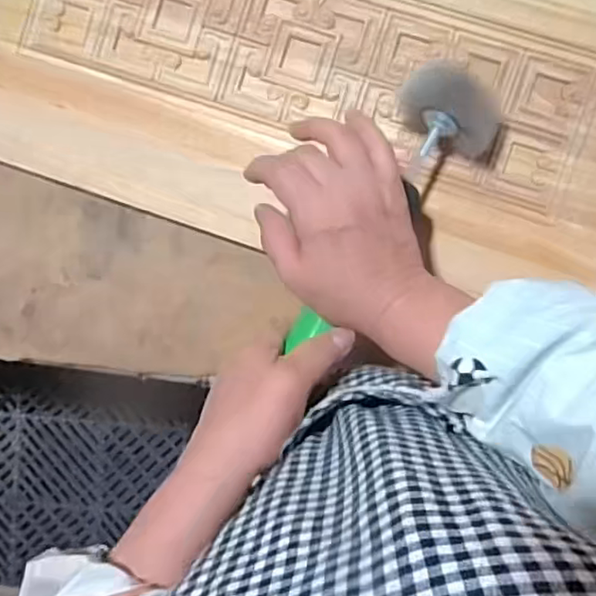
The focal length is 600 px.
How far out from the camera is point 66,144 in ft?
1.764

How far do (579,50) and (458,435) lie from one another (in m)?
0.326

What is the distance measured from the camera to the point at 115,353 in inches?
21.76

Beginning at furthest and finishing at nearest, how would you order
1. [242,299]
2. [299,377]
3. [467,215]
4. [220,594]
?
[242,299] > [467,215] > [299,377] > [220,594]

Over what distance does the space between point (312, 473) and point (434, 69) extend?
295 millimetres

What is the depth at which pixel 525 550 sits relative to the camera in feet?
0.611

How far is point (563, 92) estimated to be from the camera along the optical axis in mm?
455

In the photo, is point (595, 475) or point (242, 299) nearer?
point (595, 475)

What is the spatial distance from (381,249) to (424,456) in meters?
0.140

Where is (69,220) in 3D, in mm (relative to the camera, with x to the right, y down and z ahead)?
(-198, -69, 550)

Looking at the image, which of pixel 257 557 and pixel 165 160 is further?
pixel 165 160

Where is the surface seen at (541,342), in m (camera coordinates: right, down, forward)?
(0.121, 0.022, 0.289)

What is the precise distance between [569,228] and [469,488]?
0.299 metres

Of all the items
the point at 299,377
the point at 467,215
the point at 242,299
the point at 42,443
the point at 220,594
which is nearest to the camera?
the point at 220,594

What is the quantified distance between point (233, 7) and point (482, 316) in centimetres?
35.0

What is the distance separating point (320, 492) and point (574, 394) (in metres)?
0.127

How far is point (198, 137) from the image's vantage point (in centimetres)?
51.3

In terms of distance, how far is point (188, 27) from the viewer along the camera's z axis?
514 mm

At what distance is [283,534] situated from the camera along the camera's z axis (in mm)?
263

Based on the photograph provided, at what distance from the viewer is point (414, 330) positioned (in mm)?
365

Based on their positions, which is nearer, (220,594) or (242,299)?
(220,594)

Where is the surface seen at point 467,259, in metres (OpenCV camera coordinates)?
(0.139, -0.032, 0.478)

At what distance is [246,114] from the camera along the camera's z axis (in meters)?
0.506
